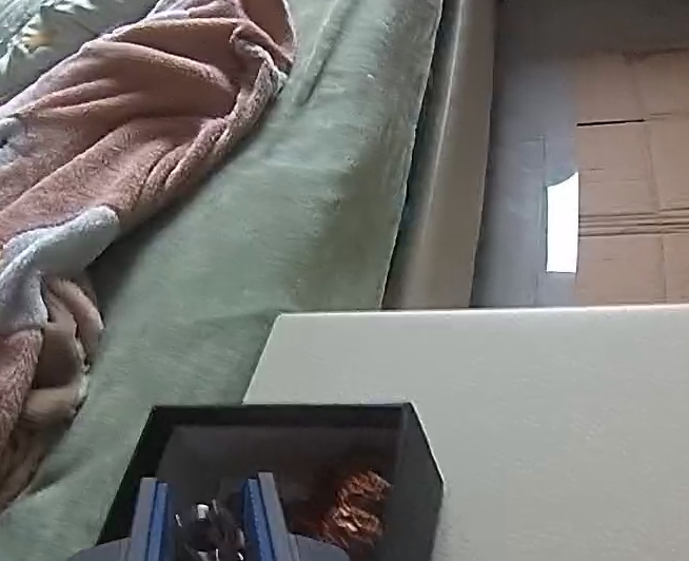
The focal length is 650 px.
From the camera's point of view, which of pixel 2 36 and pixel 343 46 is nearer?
pixel 343 46

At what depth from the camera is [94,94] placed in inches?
19.93

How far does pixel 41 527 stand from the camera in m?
0.30

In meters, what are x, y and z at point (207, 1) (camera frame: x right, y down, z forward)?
(-0.126, -0.282, 0.599)

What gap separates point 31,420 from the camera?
0.34 m

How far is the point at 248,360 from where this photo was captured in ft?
1.14

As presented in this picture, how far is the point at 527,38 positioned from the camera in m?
1.34

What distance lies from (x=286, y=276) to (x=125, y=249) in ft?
0.48

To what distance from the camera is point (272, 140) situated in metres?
0.51

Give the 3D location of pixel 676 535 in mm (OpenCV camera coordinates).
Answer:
(125, 86, 199)

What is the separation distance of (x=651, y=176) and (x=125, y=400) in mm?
895

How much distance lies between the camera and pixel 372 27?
0.60 metres

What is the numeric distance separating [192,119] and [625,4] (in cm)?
121.6

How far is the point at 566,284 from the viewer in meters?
0.88

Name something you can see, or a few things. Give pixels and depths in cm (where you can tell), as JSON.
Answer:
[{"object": "small silver ring", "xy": [204, 520]}, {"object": "box", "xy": [410, 479], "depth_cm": 20.0}]

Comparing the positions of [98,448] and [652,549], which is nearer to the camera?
[652,549]

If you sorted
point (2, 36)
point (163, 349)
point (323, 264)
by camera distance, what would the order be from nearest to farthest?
point (163, 349) → point (323, 264) → point (2, 36)

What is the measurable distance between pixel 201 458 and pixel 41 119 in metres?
0.36
